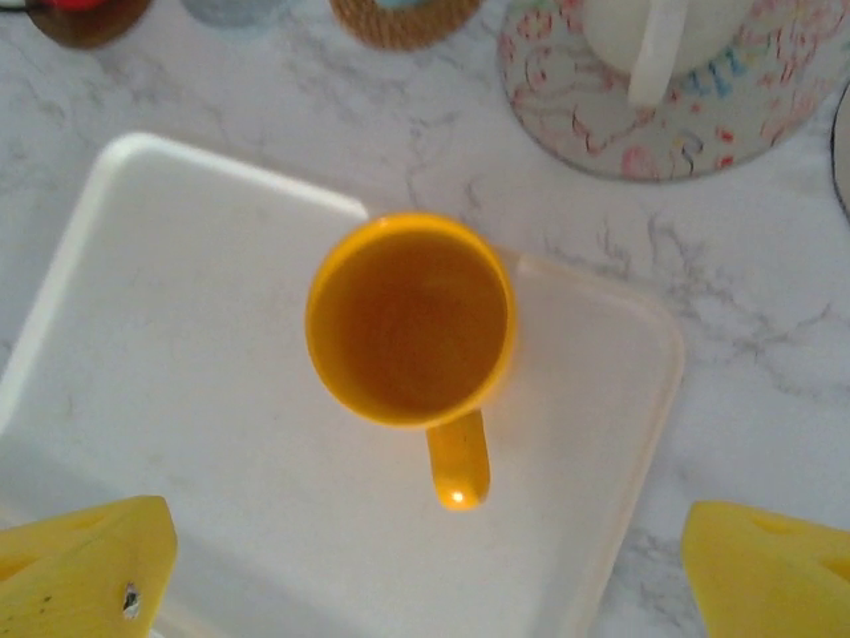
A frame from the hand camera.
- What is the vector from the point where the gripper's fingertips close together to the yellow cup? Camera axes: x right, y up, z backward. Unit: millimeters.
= (-7, 45, -193)
